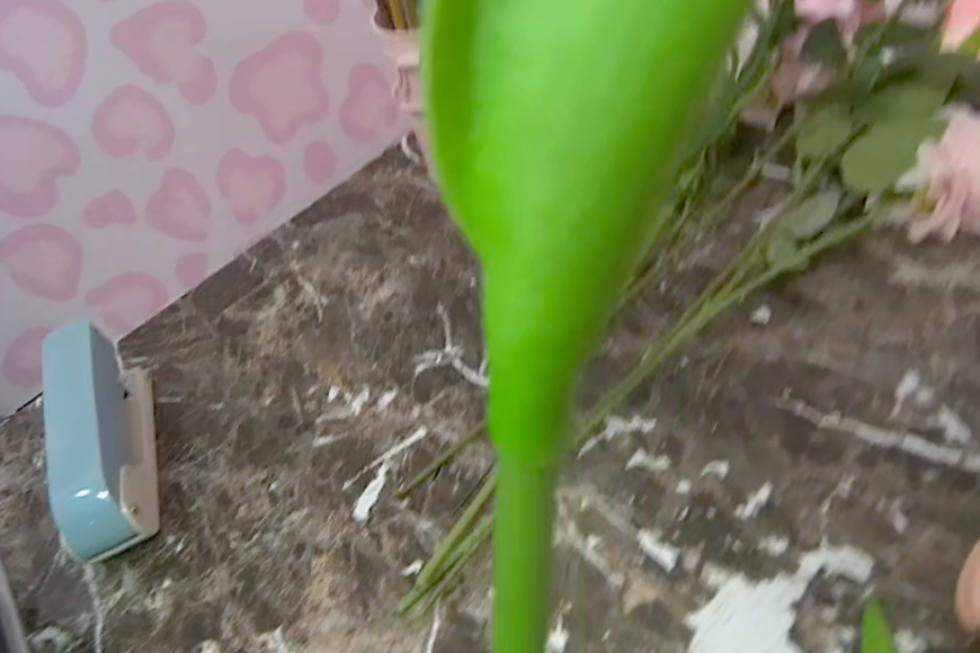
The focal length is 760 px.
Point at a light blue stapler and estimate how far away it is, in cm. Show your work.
Location: (99, 409)
Edges: (93, 325), (106, 556)
Size in the image = √((106 − 93)² + (556 − 325)²) = 231 px
Physical size ≈ 14.5 cm
Distance = focal length × physical size / size in the image = 760 × 14.5 / 231 = 47.7 cm
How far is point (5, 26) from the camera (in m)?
0.518
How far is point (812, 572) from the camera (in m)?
0.331
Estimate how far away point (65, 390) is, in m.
0.454
